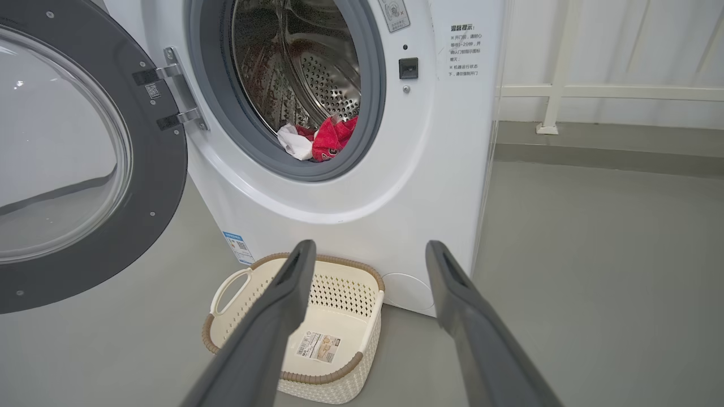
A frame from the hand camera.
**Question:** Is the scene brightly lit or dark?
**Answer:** The scene is evenly and fairly brightly lit.

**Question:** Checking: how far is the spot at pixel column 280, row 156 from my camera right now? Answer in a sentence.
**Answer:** I'd estimate 20.5 inches.

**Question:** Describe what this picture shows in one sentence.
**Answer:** A gripper points toward an open white front-loading washing machine with red and white fabric inside and an empty cream basket on the grey floor in front of it.

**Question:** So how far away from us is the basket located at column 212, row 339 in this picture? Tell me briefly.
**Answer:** Approximately 18.2 inches.

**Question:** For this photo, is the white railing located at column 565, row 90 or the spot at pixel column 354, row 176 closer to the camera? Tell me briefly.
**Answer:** the spot at pixel column 354, row 176

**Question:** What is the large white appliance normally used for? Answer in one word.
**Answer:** Washing

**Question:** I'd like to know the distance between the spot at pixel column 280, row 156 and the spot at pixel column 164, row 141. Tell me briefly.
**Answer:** Straight line: 7.5 inches.

